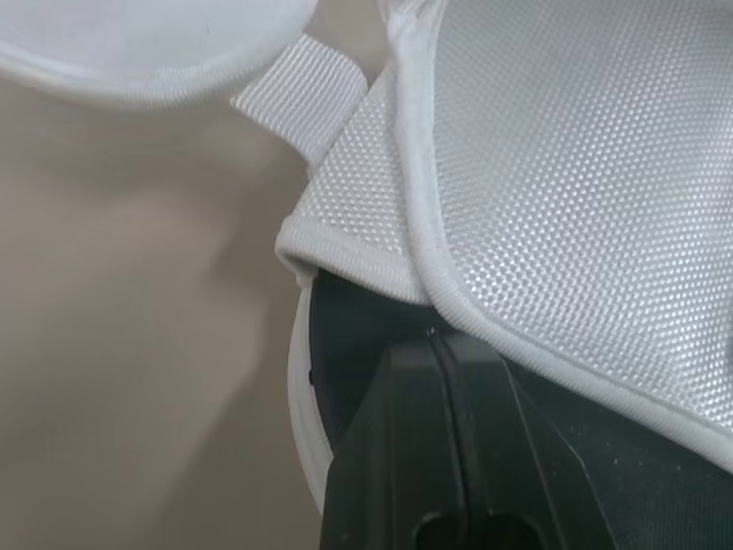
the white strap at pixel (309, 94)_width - 1.8 cm.
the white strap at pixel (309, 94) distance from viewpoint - 10.7 cm.
